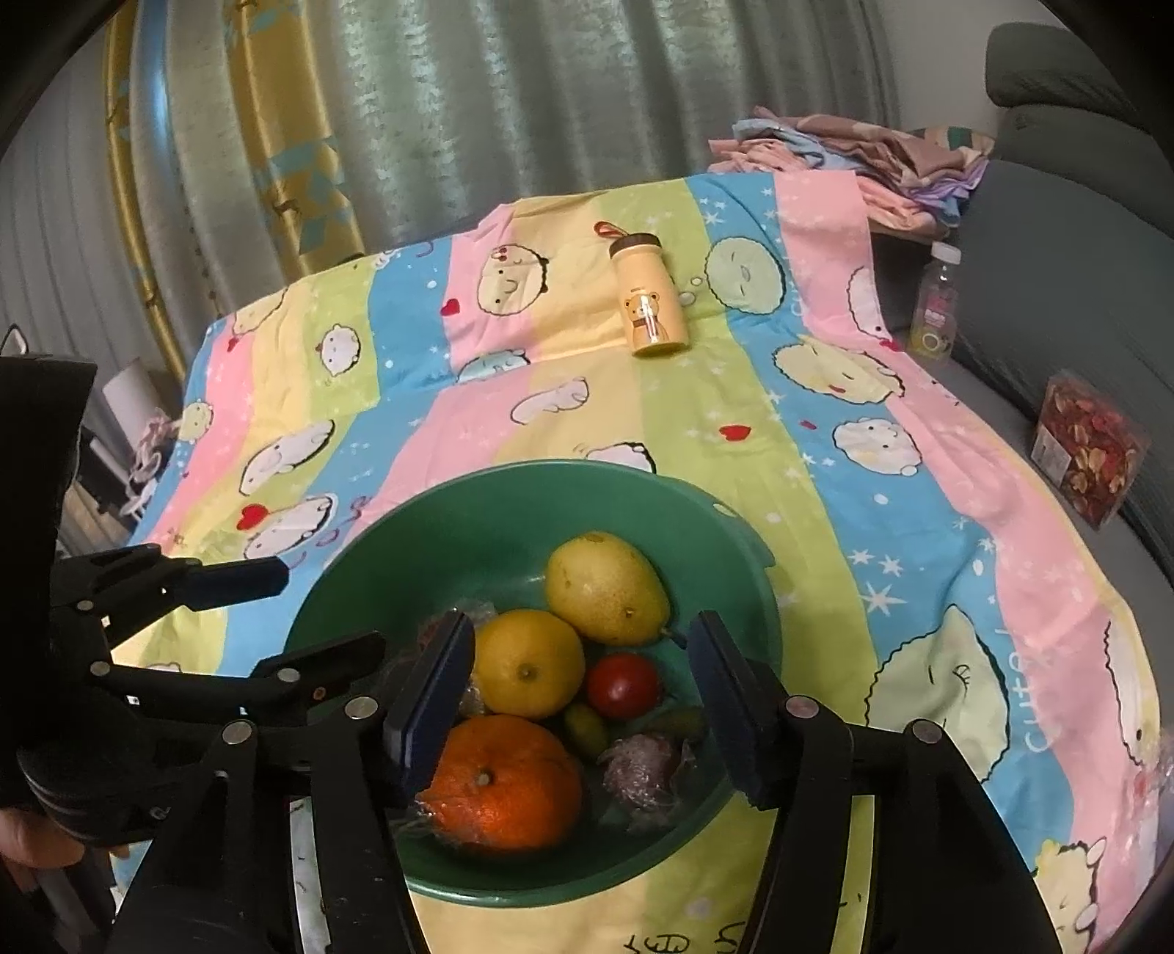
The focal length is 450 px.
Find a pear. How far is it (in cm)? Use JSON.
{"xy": [605, 588], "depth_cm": 20.6}
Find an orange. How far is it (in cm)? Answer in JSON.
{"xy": [507, 787], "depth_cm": 13.7}
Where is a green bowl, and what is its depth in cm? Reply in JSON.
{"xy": [483, 534], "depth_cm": 25.0}
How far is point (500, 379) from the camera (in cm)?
49.9
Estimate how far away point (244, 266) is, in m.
0.804
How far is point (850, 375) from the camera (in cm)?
42.0
